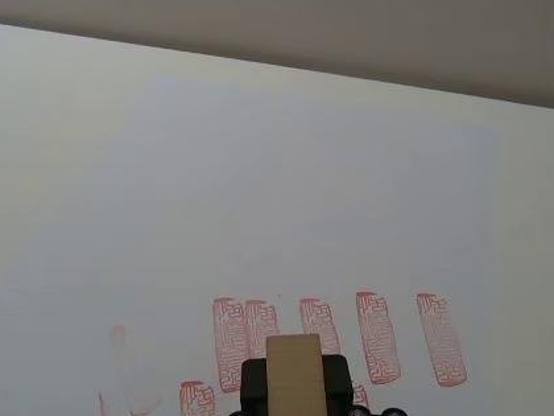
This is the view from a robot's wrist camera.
(1) The point at x=372, y=65 farther than the stamp near x=296, y=408 by in centimetres? Reply in plain English.
Solution: Roughly 18.2 centimeters.
(2) how far away is the point at x=501, y=229 from the camera in this shot
Answer in centimetres. Reply in plain English.
Solution: Roughly 24.3 centimeters.
(3) Estimate the distance between the camera and the point at x=20, y=254. Answer in centimetres. Reply in plain English.
Solution: About 23.9 centimeters.
(4) Work out how far the point at x=148, y=355 is from the camera's viewpoint. Answer in centimetres. Reply in plain English.
Solution: Close to 20.2 centimeters.
(5) What depth does the camera see the point at x=269, y=275 at in centimetres? Reply in plain English.
Solution: 22.8 centimeters.
(6) What's the z-distance of the point at x=90, y=247 from the camera in centimetres? Reply in plain English.
Solution: Close to 24.1 centimeters.
(7) Please tell me the depth of the point at x=79, y=281 as seen from the camera. Answer in centimetres. Reply in plain English.
Solution: Around 22.7 centimeters.
(8) how far is the stamp near x=296, y=408 from the point at x=269, y=275 in real life
Answer in centimetres. Reply in plain English.
Solution: About 8.4 centimeters, straight-line.
